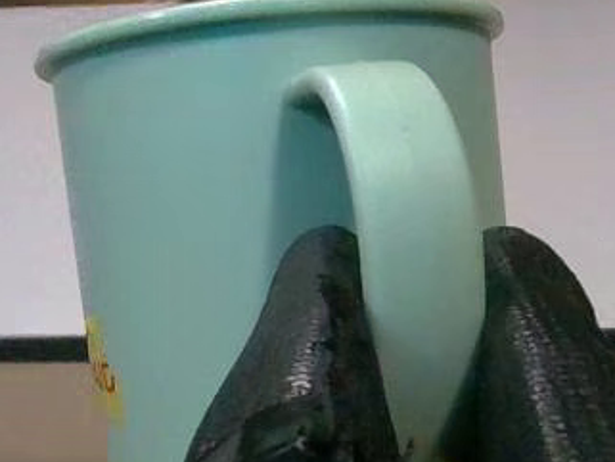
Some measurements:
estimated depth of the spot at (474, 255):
76 mm
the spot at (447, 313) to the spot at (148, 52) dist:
60 mm
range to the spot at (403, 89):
85 mm
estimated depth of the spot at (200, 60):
107 mm
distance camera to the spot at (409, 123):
81 mm
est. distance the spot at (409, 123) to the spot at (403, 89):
6 mm
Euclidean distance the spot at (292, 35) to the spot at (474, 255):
45 mm
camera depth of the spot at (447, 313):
74 mm
